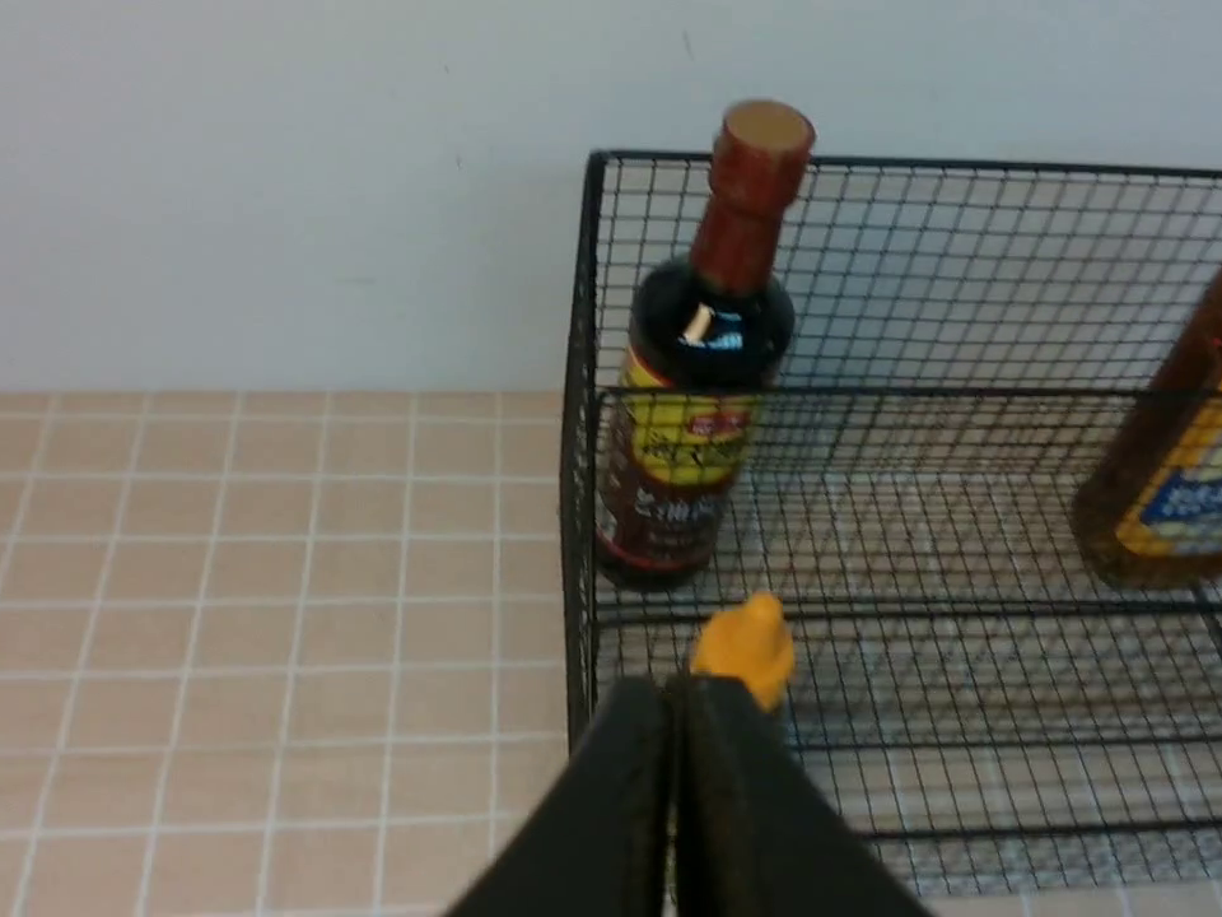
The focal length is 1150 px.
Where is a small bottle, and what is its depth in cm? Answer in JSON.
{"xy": [709, 320], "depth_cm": 42.3}
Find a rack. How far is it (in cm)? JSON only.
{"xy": [1060, 730], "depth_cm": 57.7}
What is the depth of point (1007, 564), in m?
0.64
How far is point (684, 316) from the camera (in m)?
0.43
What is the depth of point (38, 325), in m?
0.59
